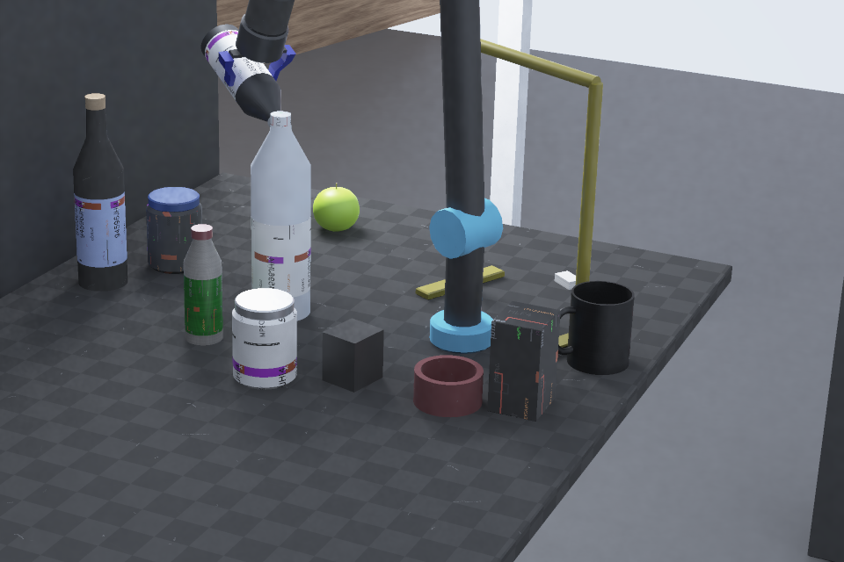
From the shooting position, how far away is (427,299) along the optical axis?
2.72m

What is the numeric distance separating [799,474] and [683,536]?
0.41m

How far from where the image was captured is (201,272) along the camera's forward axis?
2.50 meters

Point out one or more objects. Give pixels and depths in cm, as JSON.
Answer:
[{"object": "bottle", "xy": [281, 215], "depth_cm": 255.6}]

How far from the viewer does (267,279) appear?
2598 millimetres

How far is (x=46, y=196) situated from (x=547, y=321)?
893mm

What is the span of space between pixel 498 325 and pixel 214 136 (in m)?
1.07

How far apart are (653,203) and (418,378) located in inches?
131.20

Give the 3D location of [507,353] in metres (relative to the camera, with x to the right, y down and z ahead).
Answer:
(0.113, 0.096, 2.328)

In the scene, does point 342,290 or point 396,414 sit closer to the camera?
point 396,414

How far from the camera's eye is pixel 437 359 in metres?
2.41

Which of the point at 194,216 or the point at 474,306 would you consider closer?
the point at 474,306

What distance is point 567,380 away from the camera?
2.47 m

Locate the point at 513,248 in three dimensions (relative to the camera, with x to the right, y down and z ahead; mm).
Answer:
(153, -53, 2928)

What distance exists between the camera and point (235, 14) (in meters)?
6.75

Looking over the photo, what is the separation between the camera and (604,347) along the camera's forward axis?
247.0cm

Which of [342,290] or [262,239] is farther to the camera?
[342,290]

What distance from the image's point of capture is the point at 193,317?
252.6 cm
